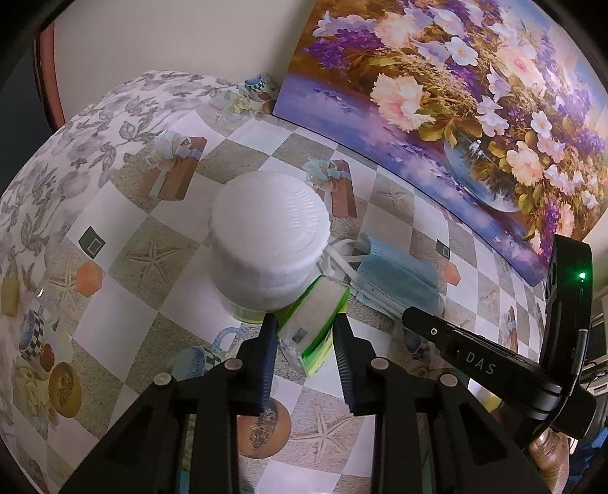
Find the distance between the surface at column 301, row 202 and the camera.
Along the camera's viewing axis, the surface at column 301, row 202 is 9.5 cm out.
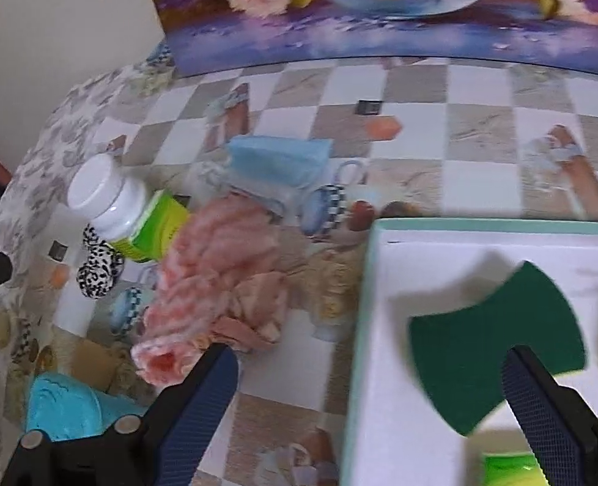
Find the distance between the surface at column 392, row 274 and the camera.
Along the camera's viewing axis, the surface at column 392, row 274 is 25.0 cm out.
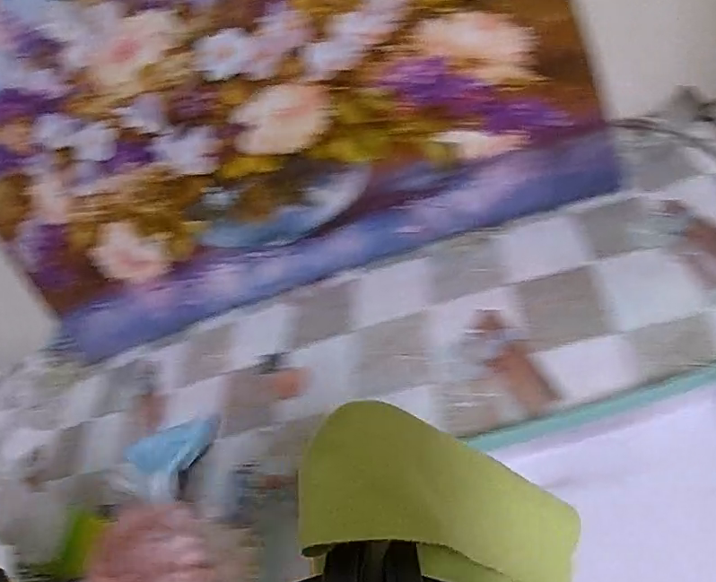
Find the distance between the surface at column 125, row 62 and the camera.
Along the camera's viewing axis, the surface at column 125, row 62 is 40.9 cm out.
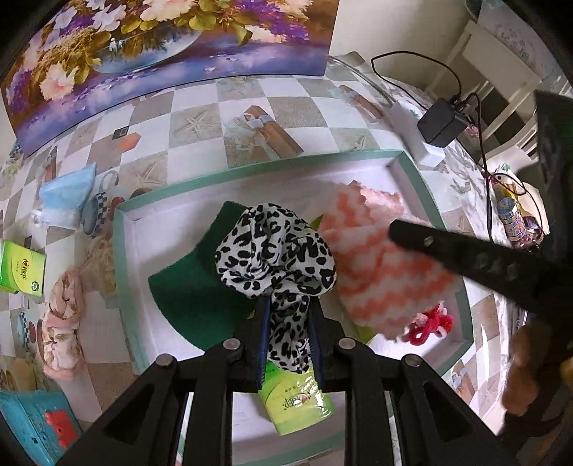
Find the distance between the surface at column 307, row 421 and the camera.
Along the camera's viewing axis, the surface at column 307, row 421 is 12.4 cm out.
